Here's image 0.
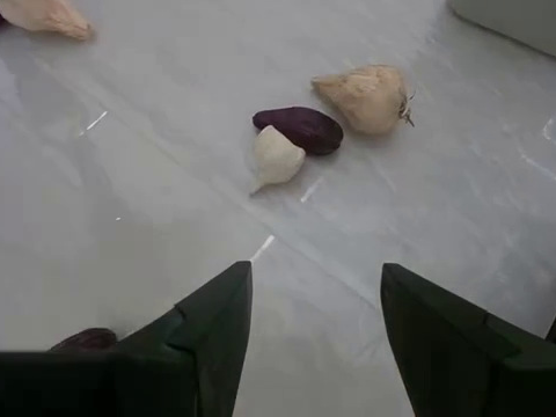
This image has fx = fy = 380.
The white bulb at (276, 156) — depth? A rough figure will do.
9 inches
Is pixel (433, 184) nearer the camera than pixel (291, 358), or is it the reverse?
pixel (291, 358)
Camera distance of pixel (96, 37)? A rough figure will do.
12 inches
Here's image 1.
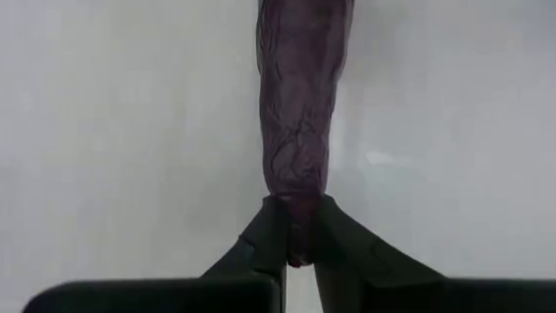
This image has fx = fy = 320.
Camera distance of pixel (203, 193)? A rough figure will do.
7 inches
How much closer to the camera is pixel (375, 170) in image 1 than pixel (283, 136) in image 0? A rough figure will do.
2 inches
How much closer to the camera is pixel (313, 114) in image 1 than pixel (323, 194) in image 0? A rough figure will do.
6 inches
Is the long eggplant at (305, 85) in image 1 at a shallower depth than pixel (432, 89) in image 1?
yes
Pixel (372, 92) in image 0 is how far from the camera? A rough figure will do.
9 inches
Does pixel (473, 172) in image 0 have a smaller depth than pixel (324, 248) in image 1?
no
